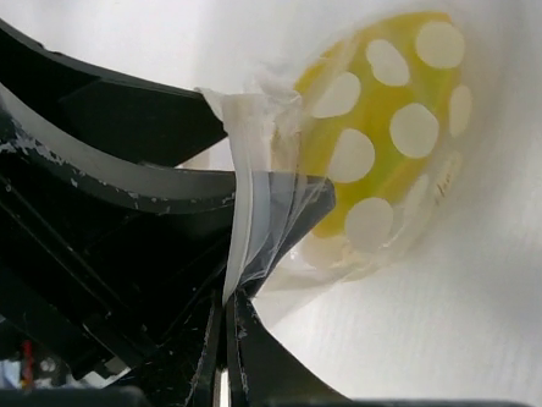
When you look at this picture and think about how far things are from the camera, which would you say is nearer, point <18, 333> or point <188, 98>?
Point <188, 98>.
please estimate depth for point <530, 88>
Measure in centimetres.
18.5 cm.
How far is point <435, 273> from me, looking through this camera in centimetres?
20.8 cm.
From this vantage point, how far off is point <45, 368> in centimetres?
44.2 cm.
Point <238, 82> and point <267, 367>: which one is nearer to the camera?
Point <267, 367>.
Report the point-to-point distance between point <45, 368> and point <435, 273>. Measure in centimetres.
39.4 cm.
